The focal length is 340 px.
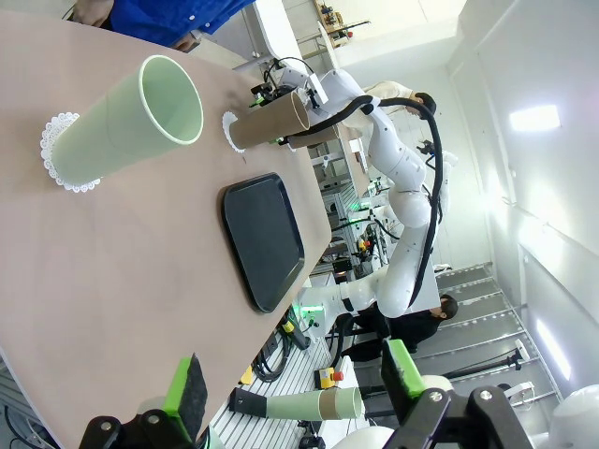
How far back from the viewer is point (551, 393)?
2426 mm

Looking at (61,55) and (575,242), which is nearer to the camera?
(61,55)

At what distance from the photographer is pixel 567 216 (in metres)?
2.456

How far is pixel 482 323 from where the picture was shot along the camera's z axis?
368.3 centimetres

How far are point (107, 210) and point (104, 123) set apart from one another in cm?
14.2

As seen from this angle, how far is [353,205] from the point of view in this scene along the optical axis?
2.858 m

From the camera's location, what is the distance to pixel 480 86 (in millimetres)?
3721

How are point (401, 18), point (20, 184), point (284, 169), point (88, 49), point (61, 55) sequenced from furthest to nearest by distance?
point (401, 18) → point (284, 169) → point (88, 49) → point (61, 55) → point (20, 184)

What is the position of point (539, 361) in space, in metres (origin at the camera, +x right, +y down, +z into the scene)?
(2.694, 1.425, 2.836)

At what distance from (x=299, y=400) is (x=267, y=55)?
4.651 feet

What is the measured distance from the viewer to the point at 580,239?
2273 mm

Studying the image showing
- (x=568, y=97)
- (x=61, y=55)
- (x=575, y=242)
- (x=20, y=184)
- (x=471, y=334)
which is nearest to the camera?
(x=20, y=184)

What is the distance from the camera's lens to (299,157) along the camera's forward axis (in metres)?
1.146

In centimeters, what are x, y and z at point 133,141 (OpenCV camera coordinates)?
(-13.3, -7.5, 25.3)

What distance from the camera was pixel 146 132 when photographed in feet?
0.802

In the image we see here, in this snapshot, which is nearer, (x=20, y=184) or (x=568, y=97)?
(x=20, y=184)

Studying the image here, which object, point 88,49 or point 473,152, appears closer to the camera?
point 88,49

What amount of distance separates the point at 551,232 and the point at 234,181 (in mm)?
3477

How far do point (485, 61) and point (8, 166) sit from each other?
4598 millimetres

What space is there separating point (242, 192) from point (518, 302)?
4385mm

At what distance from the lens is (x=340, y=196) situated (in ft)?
8.898

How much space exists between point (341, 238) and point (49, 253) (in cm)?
253.5

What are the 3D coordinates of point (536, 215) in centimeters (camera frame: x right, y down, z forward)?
(266.4, -17.6, 305.9)
